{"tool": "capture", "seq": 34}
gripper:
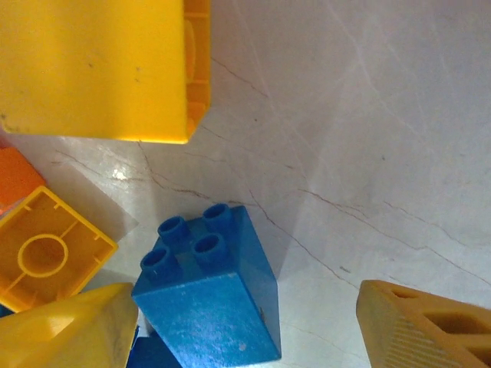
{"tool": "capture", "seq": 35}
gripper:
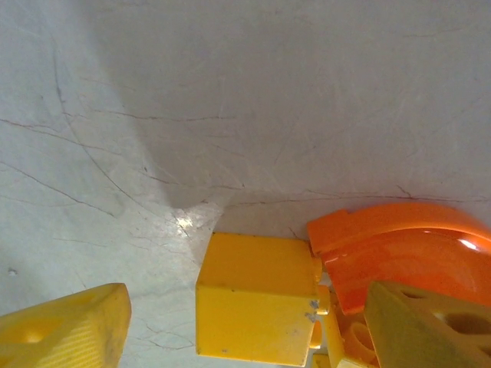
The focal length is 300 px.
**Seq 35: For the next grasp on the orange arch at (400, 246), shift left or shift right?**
Right

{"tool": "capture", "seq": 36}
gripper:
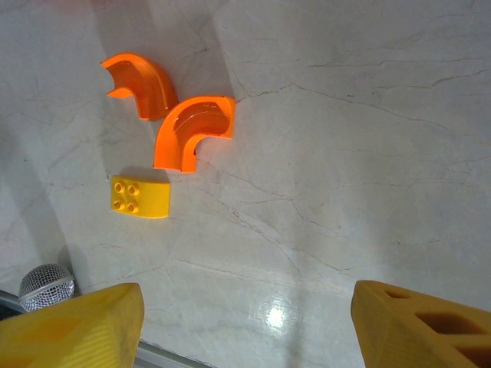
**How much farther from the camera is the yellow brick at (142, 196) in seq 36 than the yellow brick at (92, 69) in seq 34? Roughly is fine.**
21cm

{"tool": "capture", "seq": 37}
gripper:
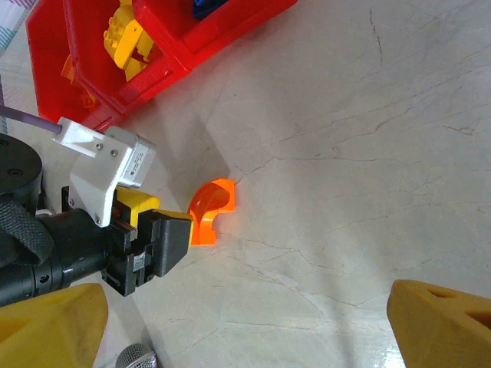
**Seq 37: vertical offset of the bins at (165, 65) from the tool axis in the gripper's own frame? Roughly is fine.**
Up by 5cm

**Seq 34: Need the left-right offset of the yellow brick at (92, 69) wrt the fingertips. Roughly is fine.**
Left by 3cm

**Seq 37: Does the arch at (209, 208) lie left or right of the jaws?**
Left

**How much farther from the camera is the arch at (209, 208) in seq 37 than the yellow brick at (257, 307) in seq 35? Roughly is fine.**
20cm

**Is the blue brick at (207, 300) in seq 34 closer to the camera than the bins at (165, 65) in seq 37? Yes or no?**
Yes

